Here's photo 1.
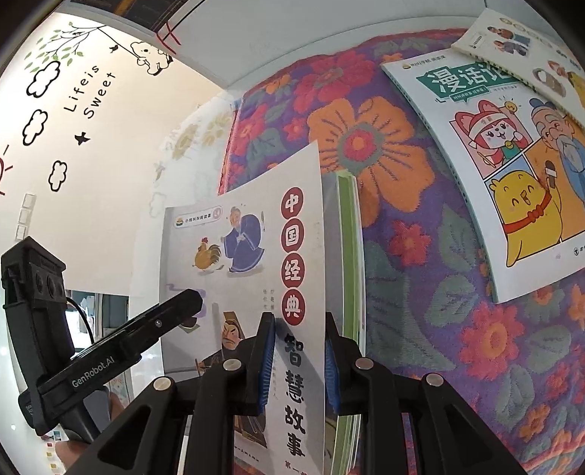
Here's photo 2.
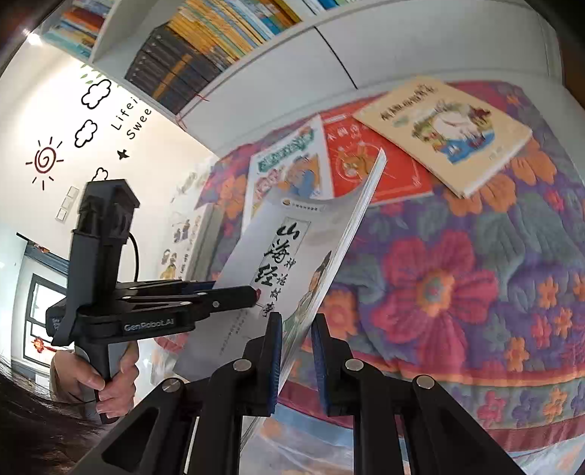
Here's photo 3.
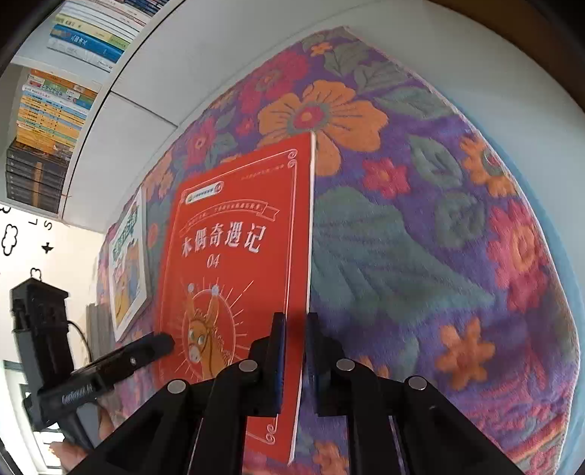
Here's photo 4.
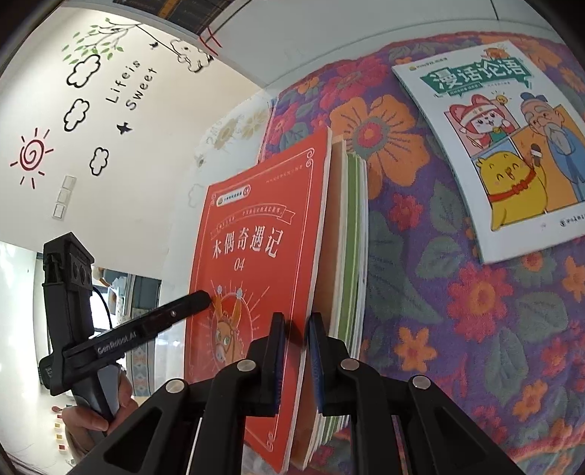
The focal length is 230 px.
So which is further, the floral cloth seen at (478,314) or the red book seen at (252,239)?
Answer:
The red book is farther.
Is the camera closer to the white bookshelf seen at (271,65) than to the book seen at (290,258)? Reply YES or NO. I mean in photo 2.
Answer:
NO
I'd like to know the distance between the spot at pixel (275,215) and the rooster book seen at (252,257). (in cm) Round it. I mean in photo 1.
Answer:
Approximately 3 centimetres.
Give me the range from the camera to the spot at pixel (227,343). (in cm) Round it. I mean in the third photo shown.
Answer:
14 centimetres.
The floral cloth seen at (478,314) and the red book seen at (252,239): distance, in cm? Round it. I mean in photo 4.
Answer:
Approximately 16 centimetres.
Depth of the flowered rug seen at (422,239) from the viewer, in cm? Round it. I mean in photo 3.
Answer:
10 centimetres.
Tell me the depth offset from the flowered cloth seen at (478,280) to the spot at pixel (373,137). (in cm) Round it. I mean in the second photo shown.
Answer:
by 15 centimetres
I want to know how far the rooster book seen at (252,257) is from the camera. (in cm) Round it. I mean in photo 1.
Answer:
It's about 15 centimetres away.
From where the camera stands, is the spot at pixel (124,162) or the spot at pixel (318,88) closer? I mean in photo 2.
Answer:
The spot at pixel (318,88) is closer to the camera.
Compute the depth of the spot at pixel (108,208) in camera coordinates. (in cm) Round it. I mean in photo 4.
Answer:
I'd say 102 centimetres.
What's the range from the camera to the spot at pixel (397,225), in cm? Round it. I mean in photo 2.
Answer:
Approximately 23 centimetres.
